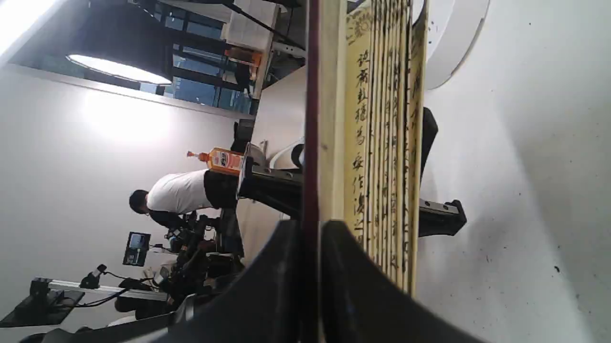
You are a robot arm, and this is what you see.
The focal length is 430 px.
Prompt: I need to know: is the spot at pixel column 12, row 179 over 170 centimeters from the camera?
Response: Yes.

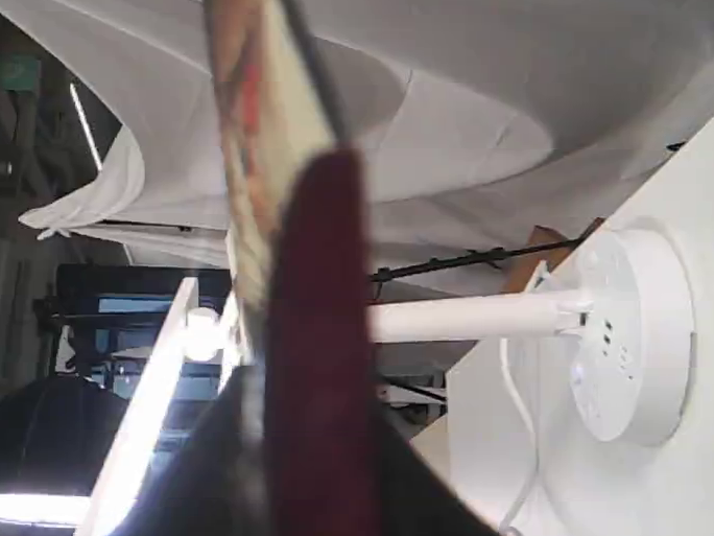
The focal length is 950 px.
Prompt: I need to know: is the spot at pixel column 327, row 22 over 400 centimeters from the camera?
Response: No.

